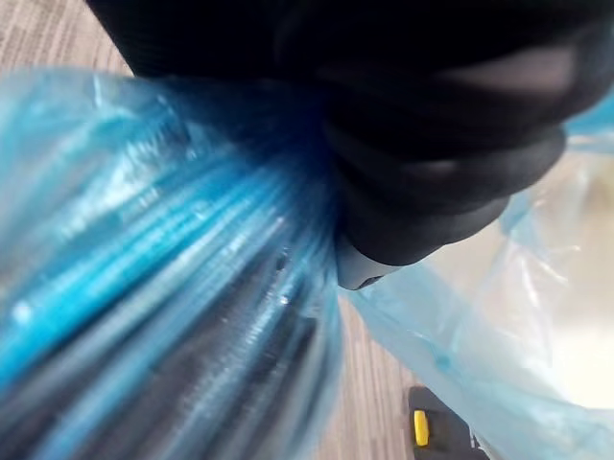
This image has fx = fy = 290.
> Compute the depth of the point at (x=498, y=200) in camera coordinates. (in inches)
3.1 in
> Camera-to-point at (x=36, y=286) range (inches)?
4.6 in
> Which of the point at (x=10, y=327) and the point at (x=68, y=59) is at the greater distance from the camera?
the point at (x=68, y=59)
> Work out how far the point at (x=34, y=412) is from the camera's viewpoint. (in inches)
3.0 in
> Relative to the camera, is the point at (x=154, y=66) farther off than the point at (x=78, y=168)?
no
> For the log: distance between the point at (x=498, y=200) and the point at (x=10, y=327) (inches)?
5.5 in
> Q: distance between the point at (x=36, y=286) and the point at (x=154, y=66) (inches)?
4.2 in
